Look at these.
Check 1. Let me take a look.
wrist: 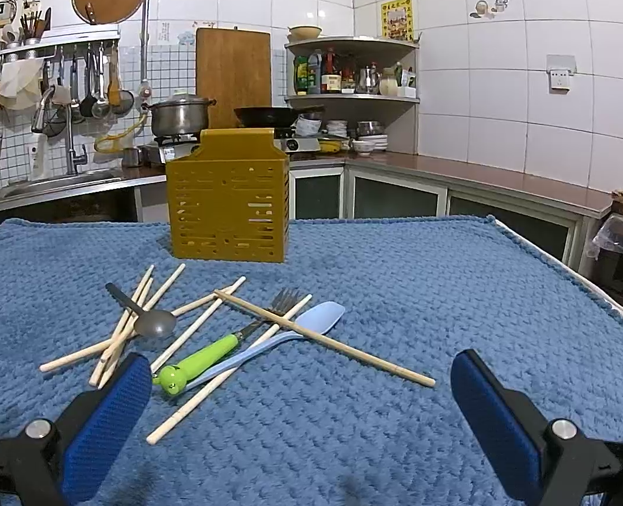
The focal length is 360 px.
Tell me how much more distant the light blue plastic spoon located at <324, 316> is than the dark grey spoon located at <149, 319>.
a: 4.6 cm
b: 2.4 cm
a
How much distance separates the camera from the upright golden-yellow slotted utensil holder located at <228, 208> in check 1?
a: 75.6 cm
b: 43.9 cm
b
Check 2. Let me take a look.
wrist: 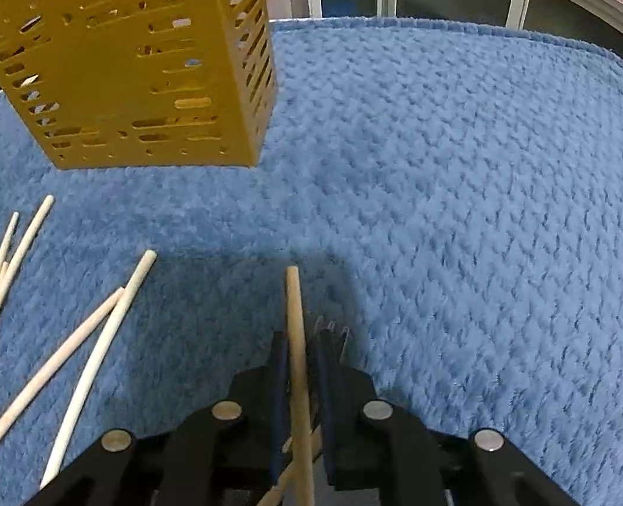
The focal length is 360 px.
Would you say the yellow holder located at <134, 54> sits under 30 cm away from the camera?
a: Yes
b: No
a
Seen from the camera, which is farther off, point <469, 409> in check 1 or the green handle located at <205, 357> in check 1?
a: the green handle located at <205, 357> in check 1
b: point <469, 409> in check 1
a
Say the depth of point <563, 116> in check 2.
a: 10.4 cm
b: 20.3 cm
b
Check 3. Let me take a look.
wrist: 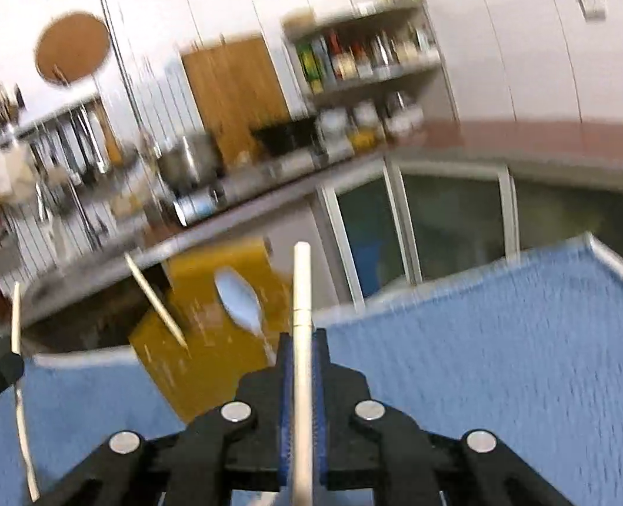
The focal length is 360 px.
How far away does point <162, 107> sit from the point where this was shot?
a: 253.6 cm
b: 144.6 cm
b
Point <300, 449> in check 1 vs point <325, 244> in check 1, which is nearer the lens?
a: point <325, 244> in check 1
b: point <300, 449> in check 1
b
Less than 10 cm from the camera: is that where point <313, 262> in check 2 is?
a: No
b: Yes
a
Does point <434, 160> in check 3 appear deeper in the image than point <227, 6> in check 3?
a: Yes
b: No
b
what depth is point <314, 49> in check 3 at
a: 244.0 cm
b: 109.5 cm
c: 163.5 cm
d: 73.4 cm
c
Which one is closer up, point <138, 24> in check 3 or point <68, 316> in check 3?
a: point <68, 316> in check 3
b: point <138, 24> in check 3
a
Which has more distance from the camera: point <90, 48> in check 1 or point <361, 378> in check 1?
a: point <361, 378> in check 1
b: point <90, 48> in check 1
b
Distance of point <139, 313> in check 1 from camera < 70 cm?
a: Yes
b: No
a
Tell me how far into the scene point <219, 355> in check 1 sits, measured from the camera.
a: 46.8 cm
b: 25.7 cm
b
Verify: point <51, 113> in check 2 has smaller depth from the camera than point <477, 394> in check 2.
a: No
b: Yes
a
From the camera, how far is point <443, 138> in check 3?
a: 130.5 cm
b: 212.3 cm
a
